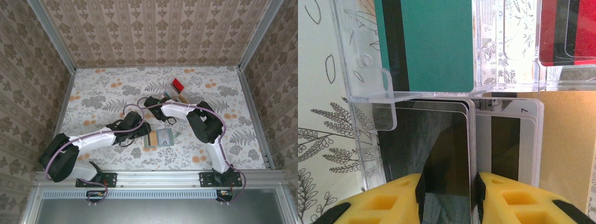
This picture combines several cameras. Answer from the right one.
[INFO] the teal card at <433, 42> offset from fingertips (centimeters; positive means right and down and forward): -1, -7, 2
[INFO] the dark cards at <429, 140> left-right relation to gripper: left
[INFO] wrist frame vert delta from the tool axis to the dark cards at <429, 140> (centimeters; count down as positive): -2
